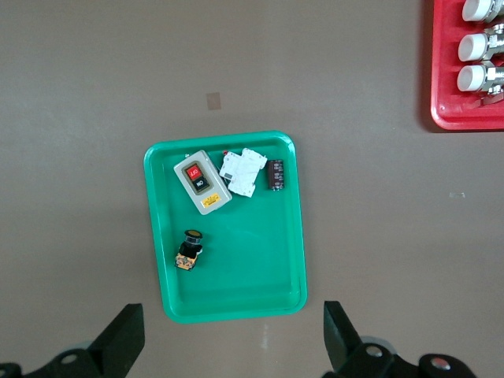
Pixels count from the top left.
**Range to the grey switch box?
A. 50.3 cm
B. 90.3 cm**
A

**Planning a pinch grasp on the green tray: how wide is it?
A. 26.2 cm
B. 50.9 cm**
A

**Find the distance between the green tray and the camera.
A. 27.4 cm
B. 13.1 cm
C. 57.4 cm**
C

